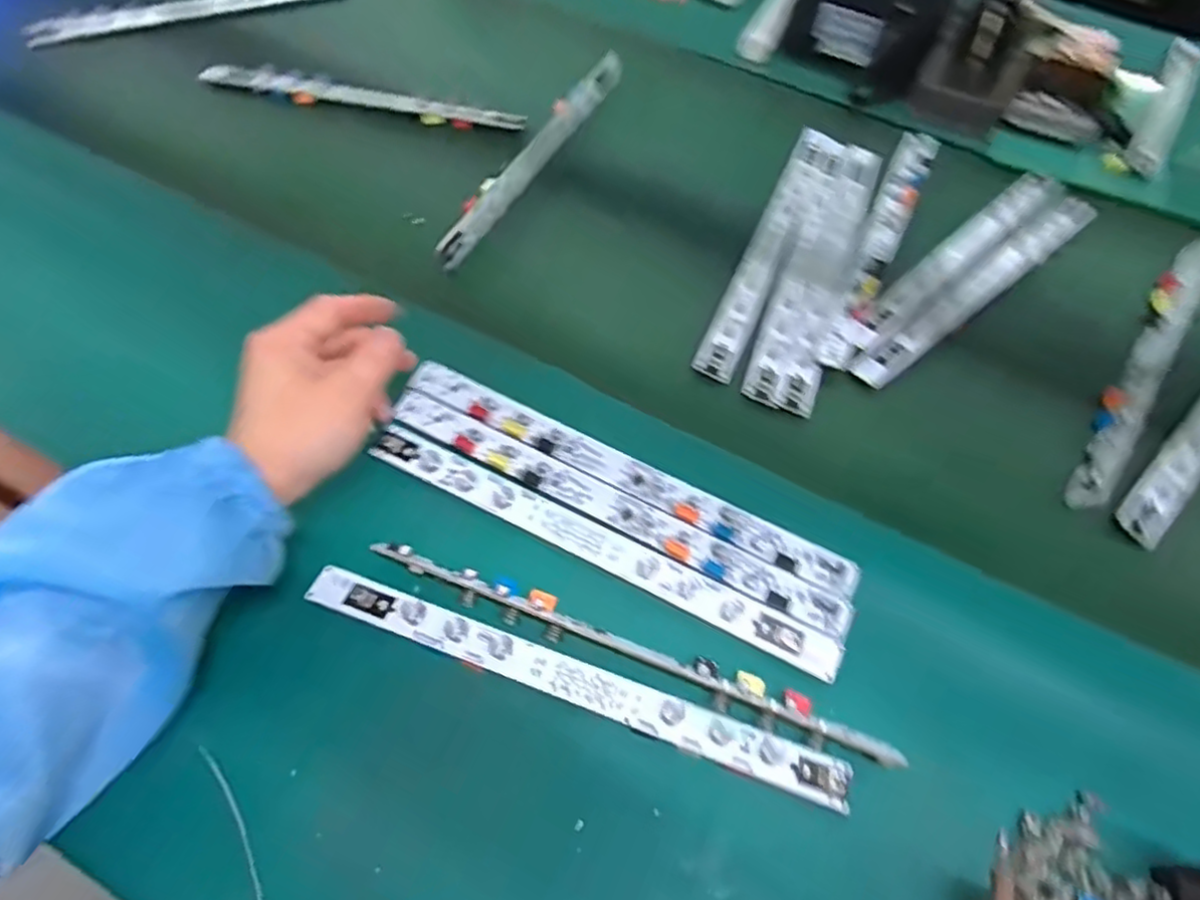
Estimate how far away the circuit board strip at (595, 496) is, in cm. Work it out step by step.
Edge pixels: (398, 399), (849, 627)
Actual size ≈ 29.4 cm
Size in pixels = √((849 − 398)² + (627 − 399)²) = 505 px
Focal length ≈ 670 px
Depth = focal length × actual size / size in pixels = 670 × 29.4 / 505 = 39.0 cm
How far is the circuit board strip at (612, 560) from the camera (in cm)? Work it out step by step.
Edge pixels: (378, 437), (840, 665)
Actual size ≈ 29.4 cm
Size in pixels = √((840 − 378)² + (665 − 437)²) = 515 px
Depth = focal length × actual size / size in pixels = 670 × 29.4 / 515 = 38.2 cm
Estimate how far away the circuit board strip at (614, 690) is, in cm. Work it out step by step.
Edge pixels: (316, 575), (850, 790)
Actual size ≈ 29.4 cm
Size in pixels = √((850 − 316)² + (790 − 575)²) = 576 px
Depth = focal length × actual size / size in pixels = 670 × 29.4 / 576 = 34.2 cm
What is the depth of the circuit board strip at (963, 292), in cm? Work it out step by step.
Edge pixels: (861, 381), (1085, 202)
Actual size ≈ 21.5 cm
Size in pixels = √((1085 − 861)² + (381 − 202)²) = 287 px
Depth = focal length × actual size / size in pixels = 670 × 21.5 / 287 = 50.2 cm
